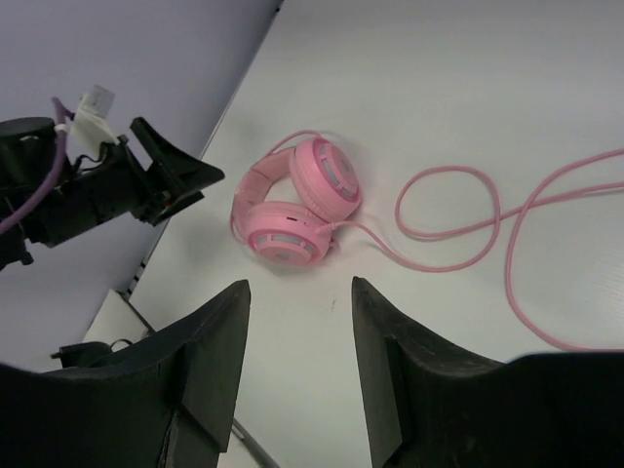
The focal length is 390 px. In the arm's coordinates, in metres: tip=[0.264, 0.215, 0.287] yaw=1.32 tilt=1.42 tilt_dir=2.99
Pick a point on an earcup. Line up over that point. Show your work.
Earcup: pixel (324, 175)
Going straight down, the gripper lands at: (483, 376)
Error right in the picture ≈ -0.096 m
Error up in the picture ≈ 0.204 m
Picture right, in the arm's axes = (cos(yaw), sin(yaw)) = (cos(1.32), sin(1.32)) = (0.248, 0.969)
Picture up, in the arm's axes = (-sin(yaw), cos(yaw)) = (-0.969, 0.248)
Move = error right × picture right + error up × picture up = -0.096 × (0.248, 0.969) + 0.204 × (-0.969, 0.248) = (-0.221, -0.042) m
Target = tip + move = (0.264, 0.215) + (-0.221, -0.042) = (0.043, 0.173) m
Length of the move = √((-0.221)² + (-0.042)²) = 0.225 m
Lined up before moving (within 0.02 m)? 0.225 ≥ 0.02, so no
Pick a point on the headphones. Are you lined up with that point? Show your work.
Headphones: pixel (287, 233)
Going straight down, the gripper lands at: (483, 376)
Error right in the picture ≈ -0.150 m
Error up in the picture ≈ 0.155 m
Picture right, in the arm's axes = (cos(yaw), sin(yaw)) = (cos(1.32), sin(1.32)) = (0.248, 0.969)
Picture up, in the arm's axes = (-sin(yaw), cos(yaw)) = (-0.969, 0.248)
Move = error right × picture right + error up × picture up = -0.150 × (0.248, 0.969) + 0.155 × (-0.969, 0.248) = (-0.187, -0.107) m
Target = tip + move = (0.264, 0.215) + (-0.187, -0.107) = (0.077, 0.108) m
Length of the move = √((-0.187)² + (-0.107)²) = 0.215 m
Lined up (within 0.02 m)? 0.215 ≥ 0.02, so no
